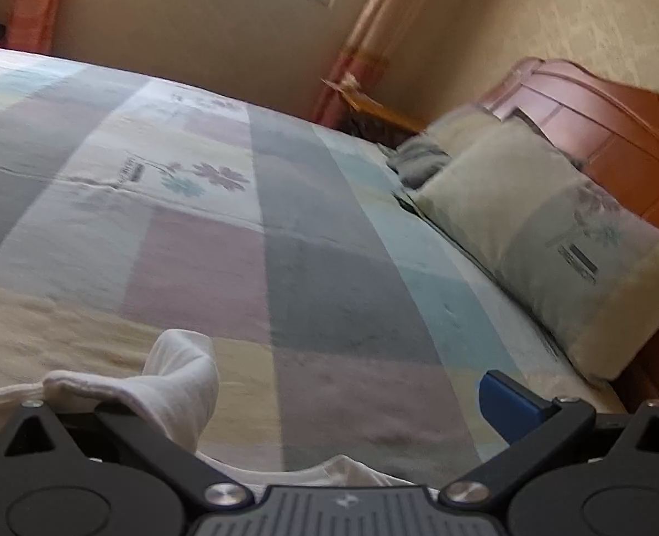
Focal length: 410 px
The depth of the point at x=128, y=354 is 14 in.
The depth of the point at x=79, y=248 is 17 in.
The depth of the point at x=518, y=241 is 31 in.
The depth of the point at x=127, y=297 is 16 in.
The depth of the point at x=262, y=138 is 40 in.
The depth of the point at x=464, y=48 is 73 in.
